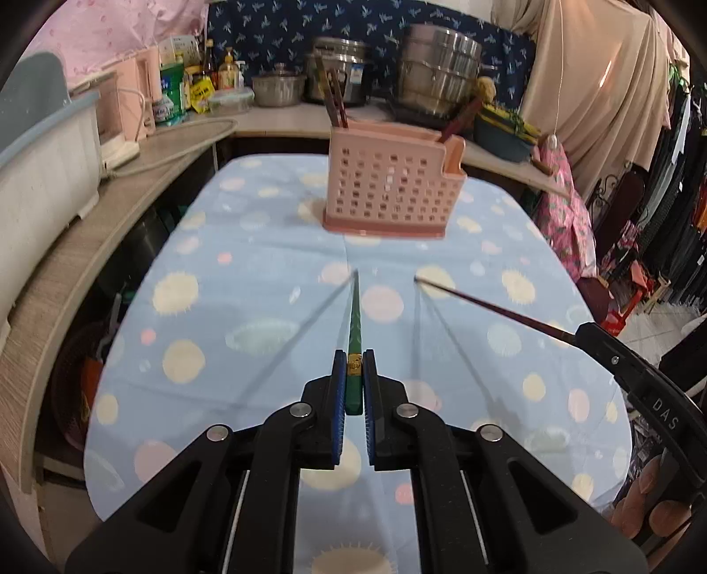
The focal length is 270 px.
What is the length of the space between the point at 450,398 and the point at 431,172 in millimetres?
261

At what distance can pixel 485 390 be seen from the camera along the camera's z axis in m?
0.241

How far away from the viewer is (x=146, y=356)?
21.2 cm

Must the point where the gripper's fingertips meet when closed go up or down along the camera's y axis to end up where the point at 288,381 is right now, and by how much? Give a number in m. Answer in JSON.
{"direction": "down", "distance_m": 0.050}

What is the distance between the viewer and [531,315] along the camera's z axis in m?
0.314

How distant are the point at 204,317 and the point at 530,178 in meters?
0.899

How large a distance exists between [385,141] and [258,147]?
49.0 centimetres

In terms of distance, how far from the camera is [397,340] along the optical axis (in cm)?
27.1

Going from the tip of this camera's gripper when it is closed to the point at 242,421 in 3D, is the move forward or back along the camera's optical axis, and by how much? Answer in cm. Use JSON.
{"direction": "forward", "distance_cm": 6.4}

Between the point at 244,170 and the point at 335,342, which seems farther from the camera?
the point at 244,170

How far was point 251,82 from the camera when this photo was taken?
903mm

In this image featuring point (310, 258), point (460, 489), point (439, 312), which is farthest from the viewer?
point (310, 258)

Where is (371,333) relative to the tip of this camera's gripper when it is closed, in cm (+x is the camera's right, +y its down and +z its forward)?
(1.7, 1.3, 14.1)

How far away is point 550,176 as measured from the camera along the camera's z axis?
0.763m

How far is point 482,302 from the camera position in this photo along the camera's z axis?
0.319 metres

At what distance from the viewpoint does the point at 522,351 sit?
276 mm

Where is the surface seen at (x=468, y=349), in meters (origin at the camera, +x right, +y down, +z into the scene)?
(0.124, 0.069, 0.272)

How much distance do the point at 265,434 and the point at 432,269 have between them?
0.316 m

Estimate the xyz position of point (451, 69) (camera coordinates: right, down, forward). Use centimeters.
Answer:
(29.6, -66.0, 59.4)

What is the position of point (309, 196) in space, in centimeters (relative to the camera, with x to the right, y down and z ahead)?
(-7.4, -14.8, 42.9)

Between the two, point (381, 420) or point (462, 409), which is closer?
point (381, 420)

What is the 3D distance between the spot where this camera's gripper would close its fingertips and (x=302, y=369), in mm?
123

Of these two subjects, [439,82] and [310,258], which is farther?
[439,82]

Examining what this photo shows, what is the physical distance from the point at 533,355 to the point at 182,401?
0.383 m

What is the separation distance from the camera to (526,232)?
0.464 meters

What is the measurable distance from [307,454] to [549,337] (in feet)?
1.176

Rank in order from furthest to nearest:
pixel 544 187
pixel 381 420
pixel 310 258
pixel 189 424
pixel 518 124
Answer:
pixel 544 187
pixel 518 124
pixel 310 258
pixel 189 424
pixel 381 420
